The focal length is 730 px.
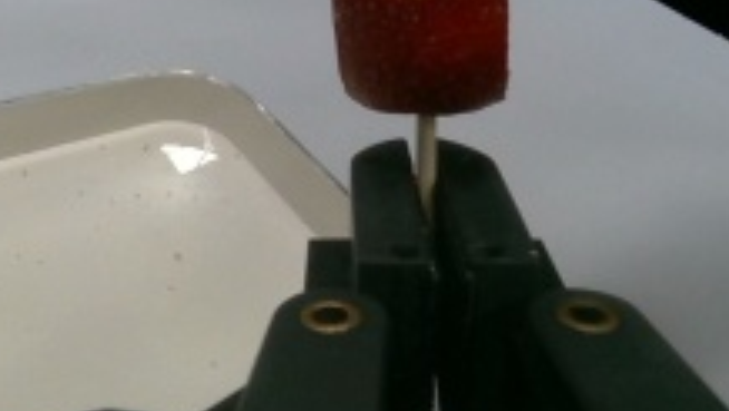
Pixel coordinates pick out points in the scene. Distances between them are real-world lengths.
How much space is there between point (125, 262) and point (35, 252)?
25 millimetres

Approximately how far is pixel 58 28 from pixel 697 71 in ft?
1.073

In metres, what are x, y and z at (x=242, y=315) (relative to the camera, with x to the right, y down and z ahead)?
(-0.034, 0.031, 0.206)

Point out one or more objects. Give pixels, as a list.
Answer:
- thin wooden skewer [426,152]

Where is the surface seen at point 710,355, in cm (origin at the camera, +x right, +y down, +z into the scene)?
(11.0, 4.8, 23.8)

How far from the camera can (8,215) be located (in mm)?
213

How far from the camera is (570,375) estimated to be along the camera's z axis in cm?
6.4

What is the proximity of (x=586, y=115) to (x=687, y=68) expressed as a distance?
102 mm

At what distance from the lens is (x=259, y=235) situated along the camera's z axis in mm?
230

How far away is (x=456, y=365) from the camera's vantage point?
0.081m

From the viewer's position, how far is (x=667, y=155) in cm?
32.6

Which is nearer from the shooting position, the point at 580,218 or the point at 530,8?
the point at 580,218

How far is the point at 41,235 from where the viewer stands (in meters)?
0.210

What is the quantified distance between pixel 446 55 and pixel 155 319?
0.471ft

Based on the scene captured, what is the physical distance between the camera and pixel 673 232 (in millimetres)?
283

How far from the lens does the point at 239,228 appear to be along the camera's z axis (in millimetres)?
230

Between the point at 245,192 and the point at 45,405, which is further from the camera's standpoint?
the point at 245,192

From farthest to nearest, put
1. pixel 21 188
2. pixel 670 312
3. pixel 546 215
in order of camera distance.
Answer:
pixel 546 215, pixel 670 312, pixel 21 188
